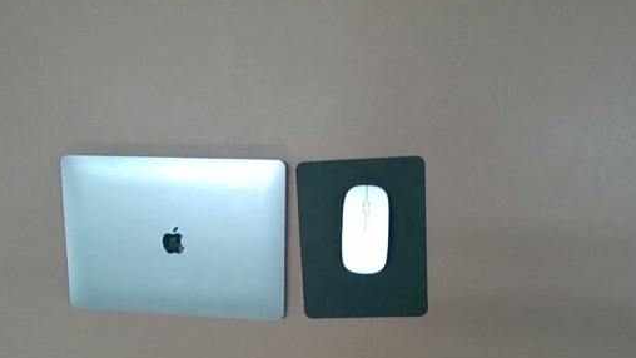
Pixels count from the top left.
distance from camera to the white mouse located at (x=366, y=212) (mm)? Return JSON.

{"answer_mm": 607}

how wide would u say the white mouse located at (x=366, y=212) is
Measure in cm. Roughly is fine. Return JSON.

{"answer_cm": 6}

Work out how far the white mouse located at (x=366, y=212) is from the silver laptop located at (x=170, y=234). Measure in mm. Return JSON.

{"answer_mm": 261}

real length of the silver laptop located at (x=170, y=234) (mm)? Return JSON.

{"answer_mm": 304}

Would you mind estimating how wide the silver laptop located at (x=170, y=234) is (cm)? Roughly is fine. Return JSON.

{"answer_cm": 21}

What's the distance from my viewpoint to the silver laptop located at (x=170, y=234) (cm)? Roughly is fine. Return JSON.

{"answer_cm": 65}

